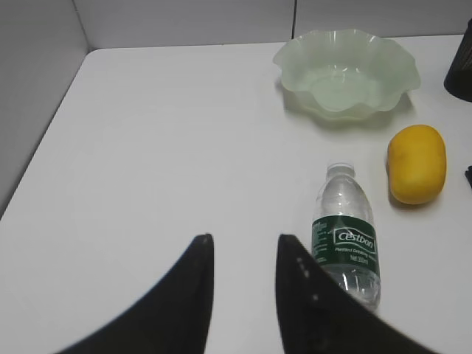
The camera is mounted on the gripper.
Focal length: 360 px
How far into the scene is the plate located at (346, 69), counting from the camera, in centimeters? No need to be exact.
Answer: Maybe 61 centimeters.
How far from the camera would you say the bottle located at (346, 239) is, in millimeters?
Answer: The camera is 338 millimeters from the bottle located at (346, 239).
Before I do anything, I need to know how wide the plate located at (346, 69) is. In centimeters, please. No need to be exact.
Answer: About 19 centimeters.
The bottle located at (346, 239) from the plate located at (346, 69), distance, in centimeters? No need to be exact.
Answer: Looks like 37 centimeters.
